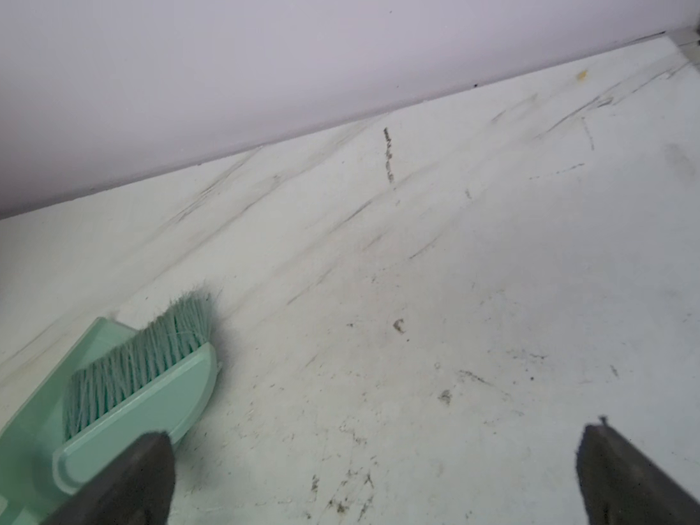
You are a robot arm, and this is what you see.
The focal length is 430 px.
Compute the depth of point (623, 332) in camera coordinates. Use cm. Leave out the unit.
26.8
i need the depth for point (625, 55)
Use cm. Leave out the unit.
37.0
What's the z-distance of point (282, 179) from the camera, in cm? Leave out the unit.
43.4
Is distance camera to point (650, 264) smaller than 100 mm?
No
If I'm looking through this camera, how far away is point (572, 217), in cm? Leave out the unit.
31.4
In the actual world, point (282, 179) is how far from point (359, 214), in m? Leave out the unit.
0.102
